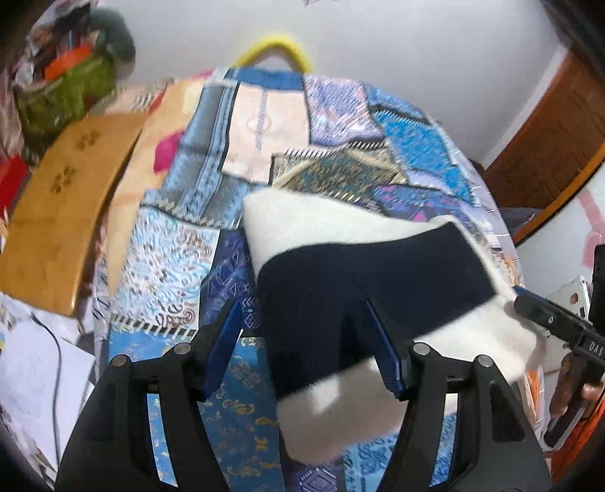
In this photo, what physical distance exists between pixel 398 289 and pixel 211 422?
20.0 cm

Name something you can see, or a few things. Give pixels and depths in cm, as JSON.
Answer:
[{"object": "folded sweater", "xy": [363, 272], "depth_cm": 16.1}]

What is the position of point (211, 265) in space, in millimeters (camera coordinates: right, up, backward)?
(-101, -23, -243)

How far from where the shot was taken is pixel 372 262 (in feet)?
0.553

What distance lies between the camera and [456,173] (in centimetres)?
48.9

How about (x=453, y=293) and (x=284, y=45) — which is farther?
(x=284, y=45)

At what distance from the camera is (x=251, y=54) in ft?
3.040

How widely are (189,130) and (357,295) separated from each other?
0.406 m

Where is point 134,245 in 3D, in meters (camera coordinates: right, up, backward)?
(-0.193, -0.001, -0.215)

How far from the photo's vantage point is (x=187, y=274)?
0.229m

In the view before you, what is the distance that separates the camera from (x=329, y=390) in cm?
10.6

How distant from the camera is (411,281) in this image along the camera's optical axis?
0.518ft

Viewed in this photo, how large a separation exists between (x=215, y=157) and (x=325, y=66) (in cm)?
117.0

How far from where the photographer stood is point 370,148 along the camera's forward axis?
1.419 ft

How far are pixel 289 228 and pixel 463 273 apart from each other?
0.501 ft

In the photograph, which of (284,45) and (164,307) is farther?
(284,45)

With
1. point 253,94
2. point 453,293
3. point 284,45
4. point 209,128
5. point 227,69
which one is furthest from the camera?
point 284,45

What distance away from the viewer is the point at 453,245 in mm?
180
